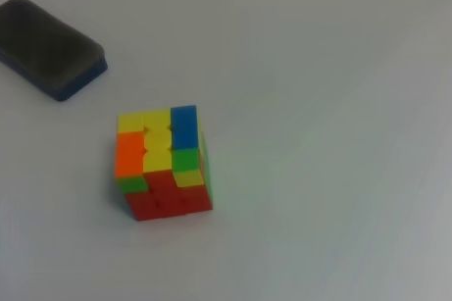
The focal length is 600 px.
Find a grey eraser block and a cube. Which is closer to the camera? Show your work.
Grey eraser block: at (45, 50), depth ≈ 51.2 cm
Cube: at (163, 161), depth ≈ 39.8 cm
Comparison: 39.8 < 51.2
Closer to the camera: cube
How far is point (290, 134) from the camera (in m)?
0.475
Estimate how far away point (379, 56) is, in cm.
51.9
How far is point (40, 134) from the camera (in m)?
0.482
